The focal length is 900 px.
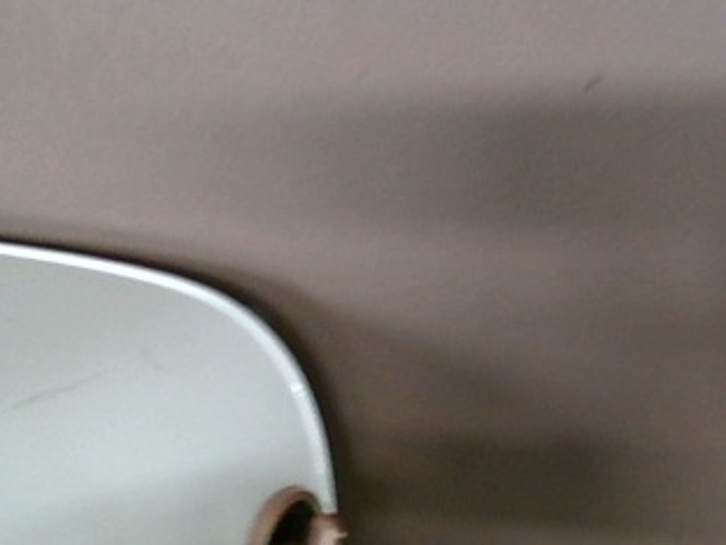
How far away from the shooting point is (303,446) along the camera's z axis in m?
0.256

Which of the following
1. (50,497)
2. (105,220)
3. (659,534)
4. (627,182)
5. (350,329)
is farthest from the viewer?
(105,220)

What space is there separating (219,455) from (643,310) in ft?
0.369

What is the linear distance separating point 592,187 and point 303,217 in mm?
84

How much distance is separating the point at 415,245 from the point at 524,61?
5.7 cm

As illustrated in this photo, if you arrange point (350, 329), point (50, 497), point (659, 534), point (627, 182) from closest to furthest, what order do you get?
point (50, 497)
point (627, 182)
point (659, 534)
point (350, 329)

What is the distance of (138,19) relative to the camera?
0.882ft

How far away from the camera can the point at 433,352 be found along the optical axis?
25.4cm

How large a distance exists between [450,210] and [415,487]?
0.088 m

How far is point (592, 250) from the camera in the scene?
0.735 feet

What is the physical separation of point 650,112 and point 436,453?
0.381 ft

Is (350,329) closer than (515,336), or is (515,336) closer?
(515,336)

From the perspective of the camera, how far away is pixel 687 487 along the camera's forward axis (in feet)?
0.751

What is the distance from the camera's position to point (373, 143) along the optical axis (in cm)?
24.5

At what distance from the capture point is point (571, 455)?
0.243 meters

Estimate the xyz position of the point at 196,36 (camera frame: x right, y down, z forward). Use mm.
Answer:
(-44, -63, 261)

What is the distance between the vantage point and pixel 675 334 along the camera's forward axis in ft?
0.719

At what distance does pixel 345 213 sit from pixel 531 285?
2.21 inches

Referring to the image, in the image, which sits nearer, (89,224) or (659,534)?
(659,534)

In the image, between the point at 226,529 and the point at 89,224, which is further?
the point at 89,224

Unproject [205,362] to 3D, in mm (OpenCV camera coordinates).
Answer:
(-40, 24, 241)

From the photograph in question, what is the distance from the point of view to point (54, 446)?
199mm

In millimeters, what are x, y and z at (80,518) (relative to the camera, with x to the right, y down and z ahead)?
(-58, 51, 192)
